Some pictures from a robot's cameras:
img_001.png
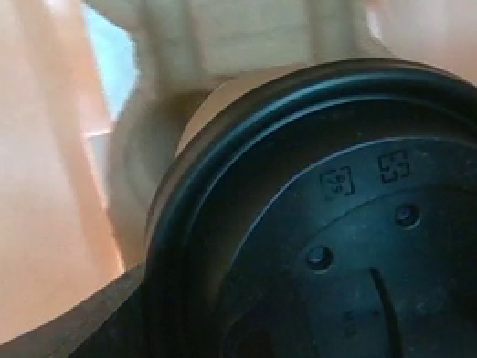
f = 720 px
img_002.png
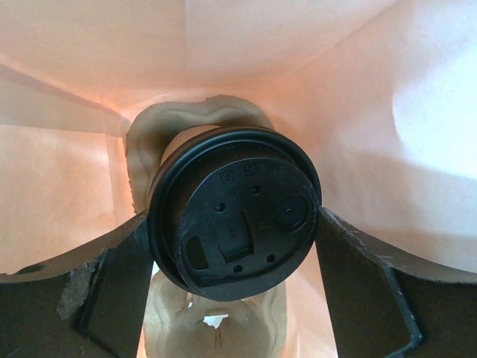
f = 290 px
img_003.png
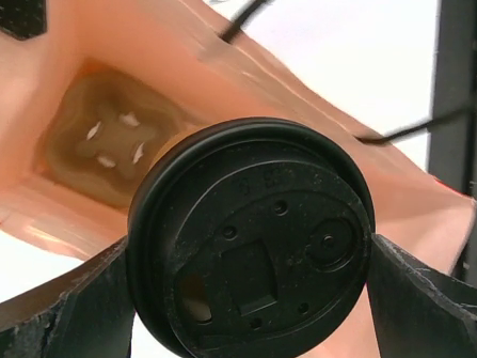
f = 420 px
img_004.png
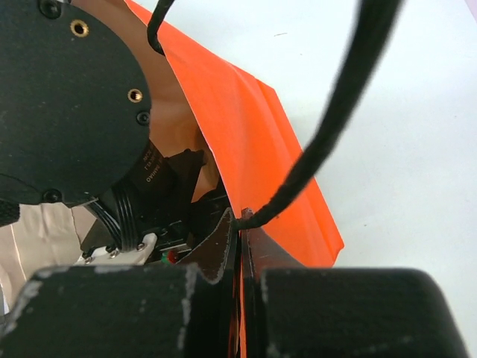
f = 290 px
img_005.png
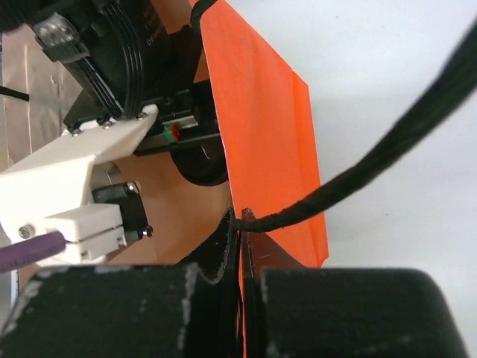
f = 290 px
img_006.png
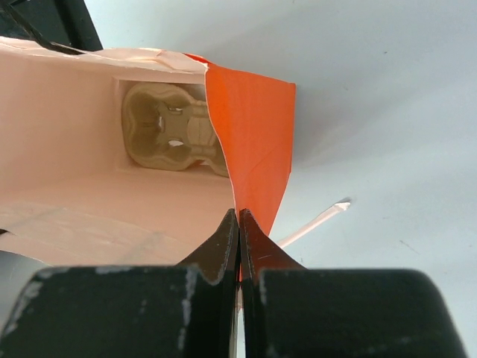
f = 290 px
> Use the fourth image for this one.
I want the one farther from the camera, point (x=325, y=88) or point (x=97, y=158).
point (x=325, y=88)
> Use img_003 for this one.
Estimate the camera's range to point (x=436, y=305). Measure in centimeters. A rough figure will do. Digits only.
9
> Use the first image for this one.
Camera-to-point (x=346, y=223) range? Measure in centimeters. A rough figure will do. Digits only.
12
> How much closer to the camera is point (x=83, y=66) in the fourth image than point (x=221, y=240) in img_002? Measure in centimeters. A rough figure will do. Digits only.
4
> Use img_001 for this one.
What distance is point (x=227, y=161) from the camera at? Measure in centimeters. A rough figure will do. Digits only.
13
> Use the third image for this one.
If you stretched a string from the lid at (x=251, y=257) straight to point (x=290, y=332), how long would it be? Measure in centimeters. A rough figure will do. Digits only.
3
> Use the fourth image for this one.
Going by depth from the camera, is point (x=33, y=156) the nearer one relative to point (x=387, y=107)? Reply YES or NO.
YES
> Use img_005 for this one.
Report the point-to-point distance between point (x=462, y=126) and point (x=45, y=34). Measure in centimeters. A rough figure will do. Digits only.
50
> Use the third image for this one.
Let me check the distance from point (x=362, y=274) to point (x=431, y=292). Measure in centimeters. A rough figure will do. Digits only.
5
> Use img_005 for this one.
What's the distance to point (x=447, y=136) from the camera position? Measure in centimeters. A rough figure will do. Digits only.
41
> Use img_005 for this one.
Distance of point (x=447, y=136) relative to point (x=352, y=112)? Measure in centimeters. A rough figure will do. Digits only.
14
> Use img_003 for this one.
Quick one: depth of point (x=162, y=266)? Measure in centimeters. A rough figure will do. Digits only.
12
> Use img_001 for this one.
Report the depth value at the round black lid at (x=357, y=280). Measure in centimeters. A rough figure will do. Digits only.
12
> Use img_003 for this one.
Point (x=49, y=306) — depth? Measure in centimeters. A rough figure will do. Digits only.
9
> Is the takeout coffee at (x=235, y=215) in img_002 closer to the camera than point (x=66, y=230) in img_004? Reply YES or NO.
YES
